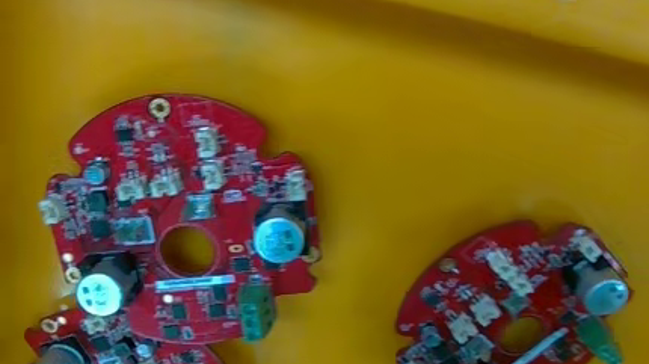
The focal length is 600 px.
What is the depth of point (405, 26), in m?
0.191
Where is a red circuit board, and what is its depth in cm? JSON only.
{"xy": [157, 166], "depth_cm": 19.6}
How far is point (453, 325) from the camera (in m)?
0.224
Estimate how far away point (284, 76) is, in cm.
19.7
